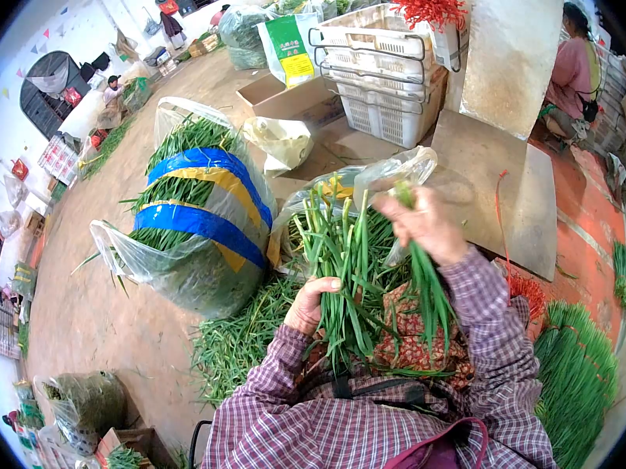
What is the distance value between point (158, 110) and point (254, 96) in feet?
2.378

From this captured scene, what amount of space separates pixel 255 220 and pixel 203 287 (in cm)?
25.1

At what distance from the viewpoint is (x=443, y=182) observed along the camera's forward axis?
51.4 centimetres

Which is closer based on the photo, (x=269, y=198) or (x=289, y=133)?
(x=269, y=198)

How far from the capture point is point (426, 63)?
2.067ft

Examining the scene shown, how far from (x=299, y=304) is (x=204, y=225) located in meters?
0.291

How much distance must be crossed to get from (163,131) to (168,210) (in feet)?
0.995

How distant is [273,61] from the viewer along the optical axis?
101.7 cm

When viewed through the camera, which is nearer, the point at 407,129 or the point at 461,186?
the point at 461,186

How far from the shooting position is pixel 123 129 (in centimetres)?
240.6

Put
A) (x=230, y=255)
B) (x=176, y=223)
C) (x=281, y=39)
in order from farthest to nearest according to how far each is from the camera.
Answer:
(x=281, y=39)
(x=230, y=255)
(x=176, y=223)

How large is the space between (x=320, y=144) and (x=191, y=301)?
963 millimetres

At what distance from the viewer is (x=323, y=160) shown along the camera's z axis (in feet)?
3.696

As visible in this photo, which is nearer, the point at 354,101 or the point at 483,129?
the point at 483,129

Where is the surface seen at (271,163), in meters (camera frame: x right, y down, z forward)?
(-0.195, -0.335, 1.093)

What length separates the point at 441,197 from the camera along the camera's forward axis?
0.498 m

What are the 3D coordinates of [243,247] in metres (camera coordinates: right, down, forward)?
(-0.196, 0.038, 0.659)

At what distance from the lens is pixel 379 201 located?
0.260 m

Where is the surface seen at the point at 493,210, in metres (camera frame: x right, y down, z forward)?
(0.430, -0.059, 0.455)

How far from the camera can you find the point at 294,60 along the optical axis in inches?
39.85

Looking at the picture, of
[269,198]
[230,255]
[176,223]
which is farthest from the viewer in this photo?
[269,198]

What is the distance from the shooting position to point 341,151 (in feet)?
3.704

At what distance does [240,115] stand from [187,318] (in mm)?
1434
